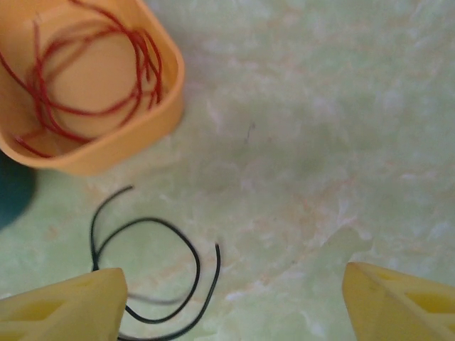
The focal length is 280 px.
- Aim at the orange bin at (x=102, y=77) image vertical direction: up
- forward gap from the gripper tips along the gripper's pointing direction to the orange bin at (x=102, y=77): 9.9 inches
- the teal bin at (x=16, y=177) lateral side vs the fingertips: left
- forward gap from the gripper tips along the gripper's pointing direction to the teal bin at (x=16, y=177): 5.5 inches
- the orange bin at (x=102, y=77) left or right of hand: left
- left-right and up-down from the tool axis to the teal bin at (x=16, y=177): left by 7.2 inches; down by 1.2 inches
